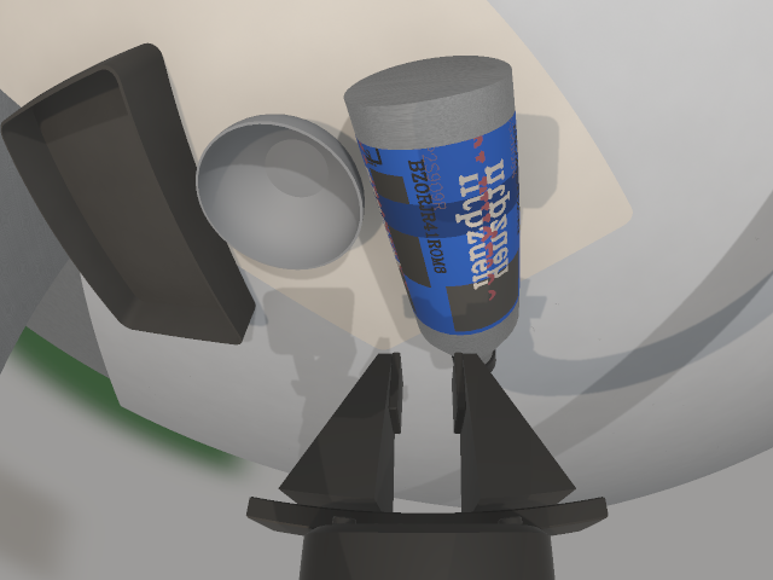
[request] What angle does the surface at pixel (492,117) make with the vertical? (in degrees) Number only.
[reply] 48
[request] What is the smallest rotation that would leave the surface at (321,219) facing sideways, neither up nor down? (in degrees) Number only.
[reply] 50
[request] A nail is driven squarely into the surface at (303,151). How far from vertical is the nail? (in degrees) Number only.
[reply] 0
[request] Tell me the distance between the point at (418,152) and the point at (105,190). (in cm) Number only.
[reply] 23.1
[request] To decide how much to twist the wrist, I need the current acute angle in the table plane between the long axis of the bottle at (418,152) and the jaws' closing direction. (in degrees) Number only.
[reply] 80
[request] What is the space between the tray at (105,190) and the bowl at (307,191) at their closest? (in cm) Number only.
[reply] 2.2
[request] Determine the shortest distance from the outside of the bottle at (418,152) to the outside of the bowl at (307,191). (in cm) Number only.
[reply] 0.6
